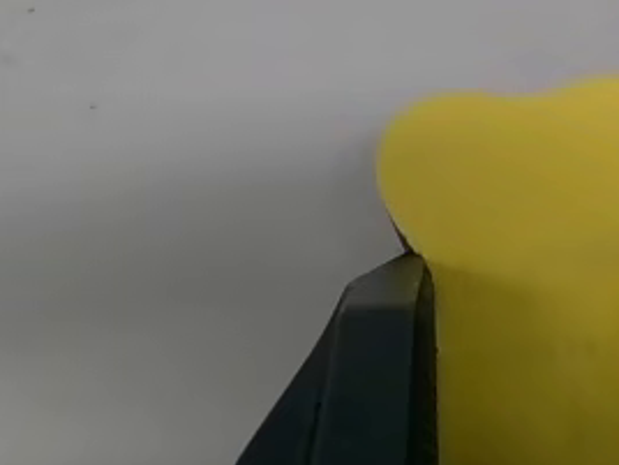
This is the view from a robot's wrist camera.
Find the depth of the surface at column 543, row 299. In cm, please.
9.1

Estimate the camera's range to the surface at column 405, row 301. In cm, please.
8.3

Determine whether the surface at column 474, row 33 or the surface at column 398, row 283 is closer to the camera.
surface at column 398, row 283

